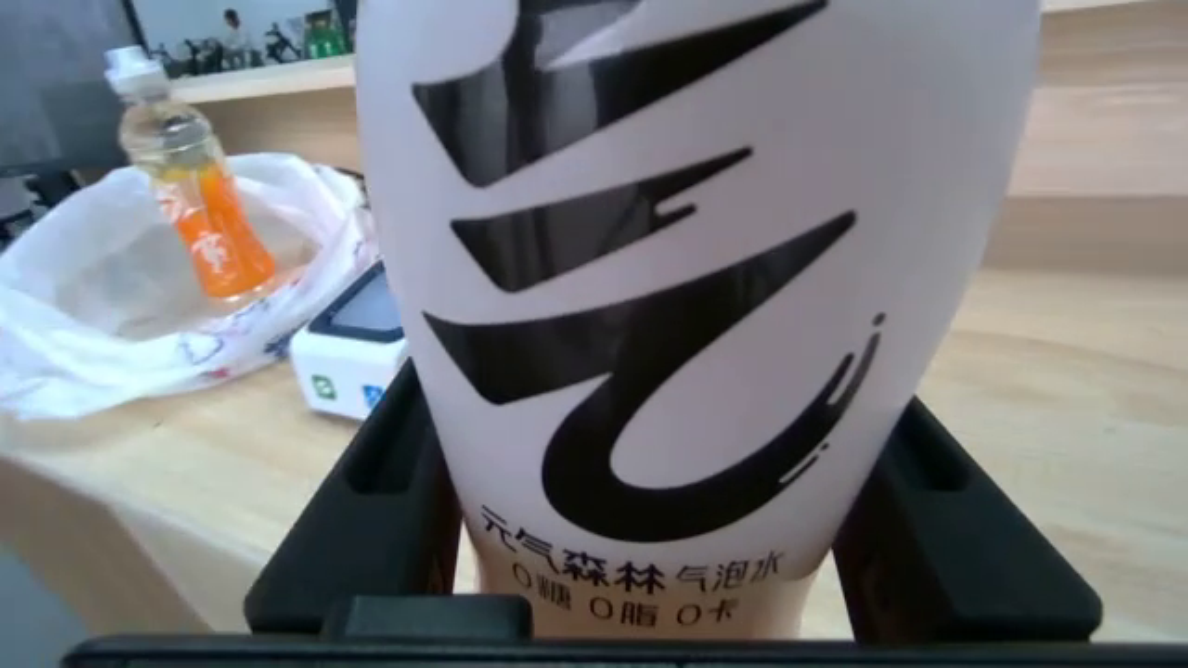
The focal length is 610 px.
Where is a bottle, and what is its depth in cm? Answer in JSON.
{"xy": [167, 136], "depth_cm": 52.2}
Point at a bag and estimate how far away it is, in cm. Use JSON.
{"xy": [114, 342], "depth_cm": 50.2}
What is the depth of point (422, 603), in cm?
6.4
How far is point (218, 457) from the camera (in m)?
0.412
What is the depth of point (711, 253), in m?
0.054
